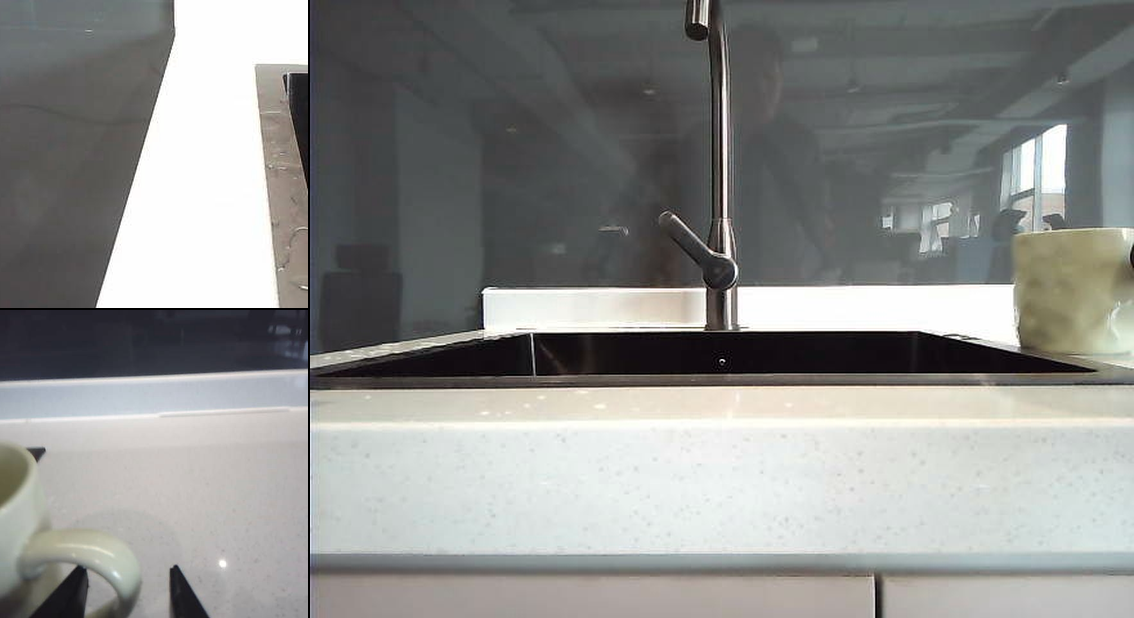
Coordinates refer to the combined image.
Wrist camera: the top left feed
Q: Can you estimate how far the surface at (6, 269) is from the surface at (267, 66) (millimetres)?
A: Close to 535 millimetres.
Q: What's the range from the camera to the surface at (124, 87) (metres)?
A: About 0.659 metres.
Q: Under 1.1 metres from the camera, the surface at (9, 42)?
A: Yes
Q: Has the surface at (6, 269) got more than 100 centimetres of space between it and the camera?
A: No
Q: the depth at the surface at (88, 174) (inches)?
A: 28.8 inches, roughly.
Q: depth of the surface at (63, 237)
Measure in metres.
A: Roughly 0.791 metres.
